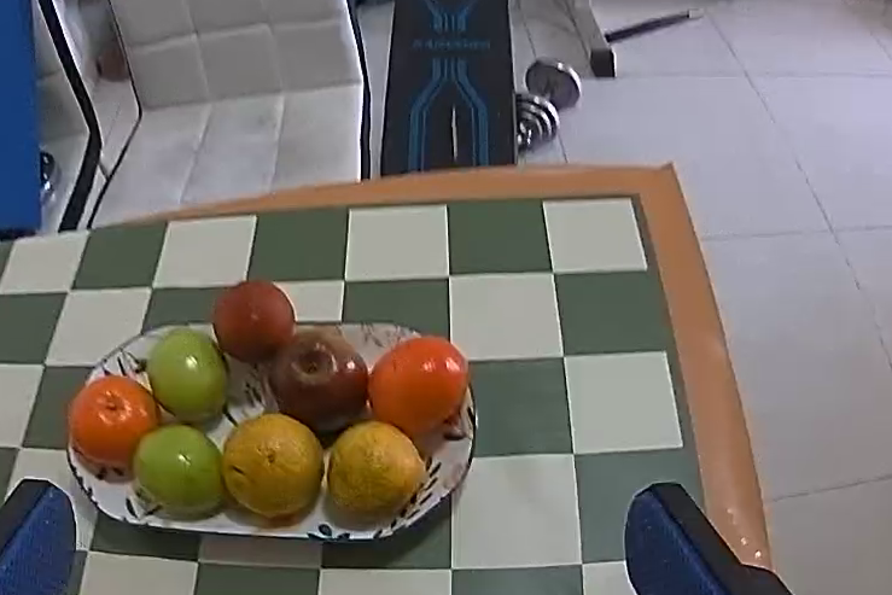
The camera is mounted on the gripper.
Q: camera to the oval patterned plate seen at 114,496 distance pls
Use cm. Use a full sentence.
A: The distance from the camera to the oval patterned plate seen at 114,496 is 45.2 centimetres.
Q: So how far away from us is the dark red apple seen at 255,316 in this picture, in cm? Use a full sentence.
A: The distance from the camera to the dark red apple seen at 255,316 is 46.0 centimetres.
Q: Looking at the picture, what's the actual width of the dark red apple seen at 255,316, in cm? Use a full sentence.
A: The dark red apple seen at 255,316 has a width of 5.1 centimetres.
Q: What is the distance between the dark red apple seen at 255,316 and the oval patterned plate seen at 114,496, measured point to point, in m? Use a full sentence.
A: Measured point to point, the dark red apple seen at 255,316 and the oval patterned plate seen at 114,496 are 0.150 metres apart.
